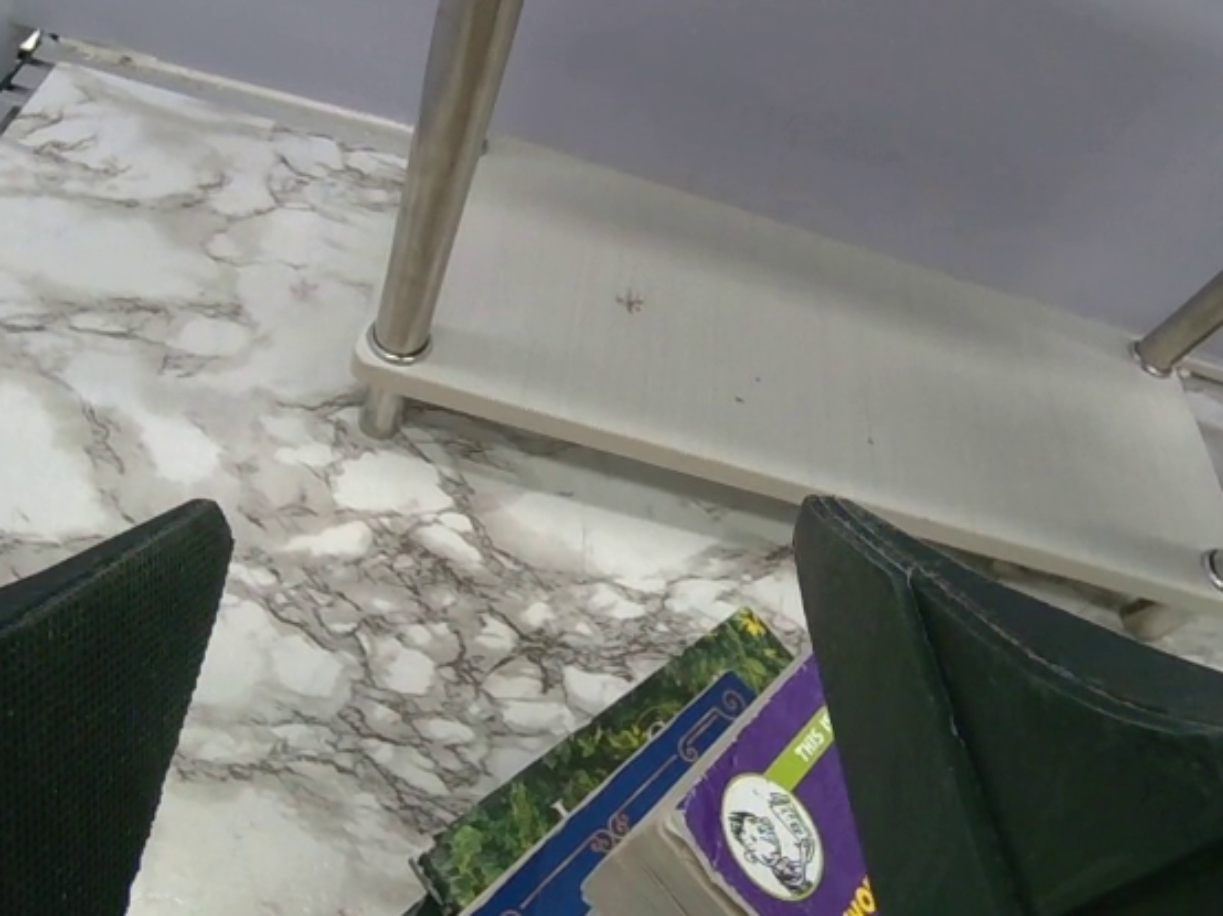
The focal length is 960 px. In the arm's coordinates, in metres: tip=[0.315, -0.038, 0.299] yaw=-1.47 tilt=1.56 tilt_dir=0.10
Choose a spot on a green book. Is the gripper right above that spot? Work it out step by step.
Green book: pixel (473, 850)
Going straight down, the gripper lands at: (331, 908)
Offset right in the image ≈ 0.027 m
Offset up in the image ≈ -0.011 m, ignoring height (the point only appears above the landing spot because of the viewpoint)
Image right, in the arm's axes = (cos(yaw), sin(yaw)) = (cos(-1.47), sin(-1.47)) = (0.101, -0.995)
Image up, in the arm's axes = (-sin(yaw), cos(yaw)) = (0.995, 0.101)
Move = offset right × image right + offset up × image up = 0.027 × (0.101, -0.995) + (-0.011) × (0.995, 0.101) = (-0.008, -0.028) m
Goal = tip + move = (0.315, -0.038) + (-0.008, -0.028) = (0.307, -0.066) m
Length of the move = √((-0.008)² + (-0.028)²) = 0.029 m
Lined up (within 0.02 m)? 0.029 ≥ 0.02, so no
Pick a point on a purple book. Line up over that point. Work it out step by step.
Purple book: pixel (764, 815)
Going straight down, the gripper lands at: (331, 908)
Offset right in the image ≈ 0.061 m
Offset up in the image ≈ -0.028 m, ignoring height (the point only appears above the landing spot because of the viewpoint)
Image right, in the arm's axes = (cos(yaw), sin(yaw)) = (cos(-1.47), sin(-1.47)) = (0.101, -0.995)
Image up, in the arm's axes = (-sin(yaw), cos(yaw)) = (0.995, 0.101)
Move = offset right × image right + offset up × image up = 0.061 × (0.101, -0.995) + (-0.028) × (0.995, 0.101) = (-0.022, -0.064) m
Goal = tip + move = (0.315, -0.038) + (-0.022, -0.064) = (0.293, -0.102) m
Length of the move = √((-0.022)² + (-0.064)²) = 0.068 m
Already lined up (within 0.02 m)? 0.068 ≥ 0.02, so no
